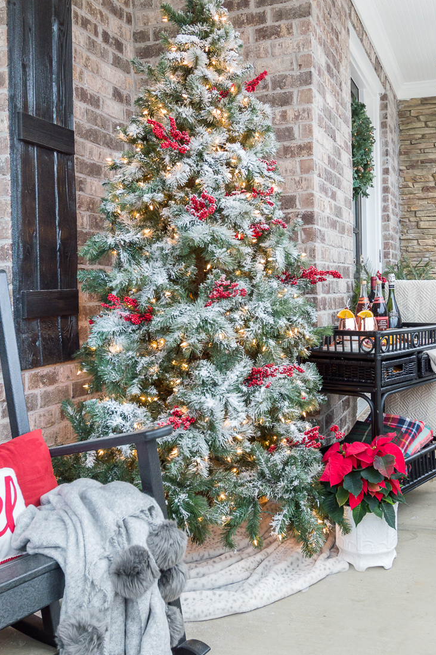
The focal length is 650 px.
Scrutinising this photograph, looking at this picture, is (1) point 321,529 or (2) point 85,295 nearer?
(1) point 321,529

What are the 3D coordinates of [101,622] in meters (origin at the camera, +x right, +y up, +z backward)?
(-0.23, -0.60, -1.29)

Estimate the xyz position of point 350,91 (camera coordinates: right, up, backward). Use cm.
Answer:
(83, 147, -412)

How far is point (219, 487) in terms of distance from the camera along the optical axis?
2.24m

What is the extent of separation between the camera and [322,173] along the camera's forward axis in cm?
316

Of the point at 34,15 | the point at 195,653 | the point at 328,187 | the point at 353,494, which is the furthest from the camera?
the point at 328,187

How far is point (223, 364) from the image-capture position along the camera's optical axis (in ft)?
7.54

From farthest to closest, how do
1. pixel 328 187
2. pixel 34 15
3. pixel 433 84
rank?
pixel 433 84 > pixel 328 187 > pixel 34 15

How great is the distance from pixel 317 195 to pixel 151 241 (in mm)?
1038

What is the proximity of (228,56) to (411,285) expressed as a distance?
61.8 inches

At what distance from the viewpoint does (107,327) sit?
2247 millimetres

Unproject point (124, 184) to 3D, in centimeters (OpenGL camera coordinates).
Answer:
(-34, 52, -240)

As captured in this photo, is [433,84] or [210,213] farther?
[433,84]

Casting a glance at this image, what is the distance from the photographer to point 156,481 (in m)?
1.64

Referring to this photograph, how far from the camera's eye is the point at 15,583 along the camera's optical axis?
1.26 m

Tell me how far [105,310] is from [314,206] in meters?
1.16

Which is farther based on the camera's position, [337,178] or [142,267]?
[337,178]

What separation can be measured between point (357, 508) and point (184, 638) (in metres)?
0.77

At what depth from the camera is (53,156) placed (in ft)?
8.50

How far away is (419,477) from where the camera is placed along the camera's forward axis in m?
2.75

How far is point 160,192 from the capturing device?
2307 mm

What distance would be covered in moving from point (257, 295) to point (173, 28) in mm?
1601

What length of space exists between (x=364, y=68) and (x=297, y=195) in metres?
2.41
